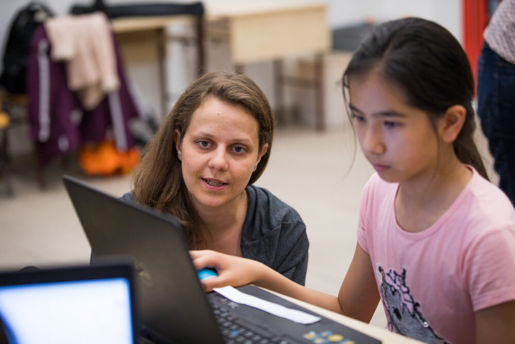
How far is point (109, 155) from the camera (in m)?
3.93
